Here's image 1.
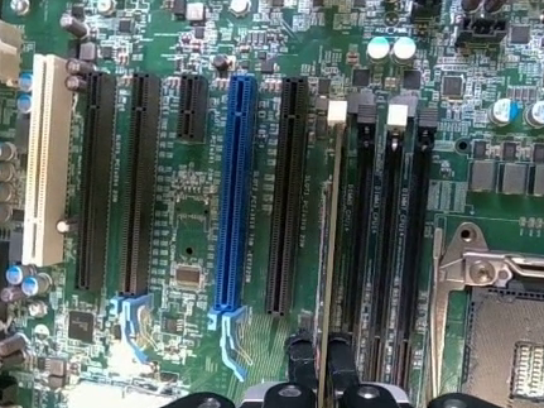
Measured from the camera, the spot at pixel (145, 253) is eight inches away.
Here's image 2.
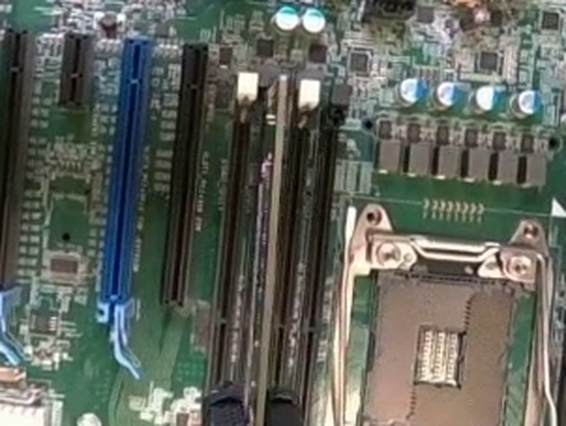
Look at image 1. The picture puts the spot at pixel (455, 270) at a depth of seven inches.
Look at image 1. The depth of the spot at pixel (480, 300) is seven inches.
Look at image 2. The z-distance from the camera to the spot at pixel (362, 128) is ten inches.
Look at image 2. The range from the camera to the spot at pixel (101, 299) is ten inches.
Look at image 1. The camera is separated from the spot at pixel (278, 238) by seven inches.
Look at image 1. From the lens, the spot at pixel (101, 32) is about eight inches away.
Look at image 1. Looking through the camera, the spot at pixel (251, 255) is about eight inches away.
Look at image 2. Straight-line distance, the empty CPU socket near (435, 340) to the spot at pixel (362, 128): three inches.
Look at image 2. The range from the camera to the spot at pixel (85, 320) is ten inches.
